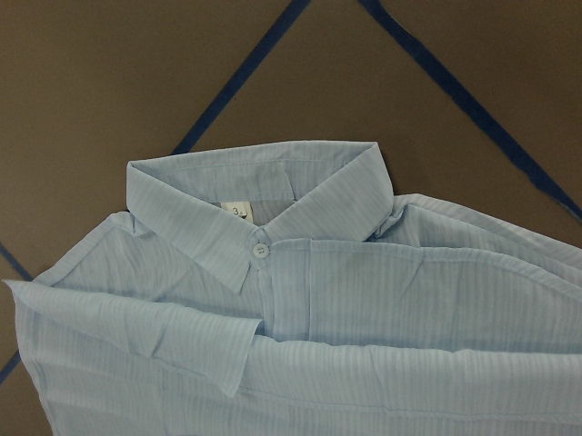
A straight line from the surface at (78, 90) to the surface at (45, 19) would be 63 mm long.
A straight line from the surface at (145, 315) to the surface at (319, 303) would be 159 mm long.
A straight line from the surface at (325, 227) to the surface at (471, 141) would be 113 mm long.
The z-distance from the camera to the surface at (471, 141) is 266 mm.
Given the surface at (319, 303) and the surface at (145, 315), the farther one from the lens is the surface at (145, 315).
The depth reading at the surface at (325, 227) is 306 mm.
